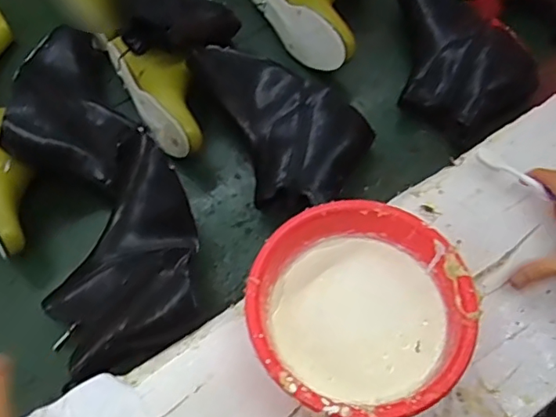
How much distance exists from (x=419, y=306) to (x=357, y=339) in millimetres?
65

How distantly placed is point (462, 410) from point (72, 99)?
1.804ft

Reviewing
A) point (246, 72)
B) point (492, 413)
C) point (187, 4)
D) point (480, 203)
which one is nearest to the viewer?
point (492, 413)

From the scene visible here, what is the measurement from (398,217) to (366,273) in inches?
2.53

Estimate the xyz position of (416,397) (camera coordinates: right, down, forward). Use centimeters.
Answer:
(10.8, 14.7, 41.3)

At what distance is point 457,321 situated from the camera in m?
0.454

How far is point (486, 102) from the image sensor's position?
616 mm

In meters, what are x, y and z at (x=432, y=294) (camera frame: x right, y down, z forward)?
(0.144, 0.080, 0.495)

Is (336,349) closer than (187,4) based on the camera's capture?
Yes

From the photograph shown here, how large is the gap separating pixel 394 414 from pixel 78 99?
0.509 metres

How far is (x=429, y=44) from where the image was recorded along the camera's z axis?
0.706 m

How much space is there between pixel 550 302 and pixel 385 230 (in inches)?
7.02

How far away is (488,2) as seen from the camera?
73.6cm

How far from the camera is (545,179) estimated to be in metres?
0.543

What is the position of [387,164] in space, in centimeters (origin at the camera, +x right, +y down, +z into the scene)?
(13.4, -5.3, 64.8)

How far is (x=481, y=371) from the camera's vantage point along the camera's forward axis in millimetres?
489

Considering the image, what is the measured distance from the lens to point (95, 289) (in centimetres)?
55.3

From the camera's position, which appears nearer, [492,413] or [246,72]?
[492,413]

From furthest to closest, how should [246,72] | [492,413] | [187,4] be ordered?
[187,4]
[246,72]
[492,413]

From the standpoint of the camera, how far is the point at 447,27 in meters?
0.696

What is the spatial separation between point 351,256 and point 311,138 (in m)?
0.154

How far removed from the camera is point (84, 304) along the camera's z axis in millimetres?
549
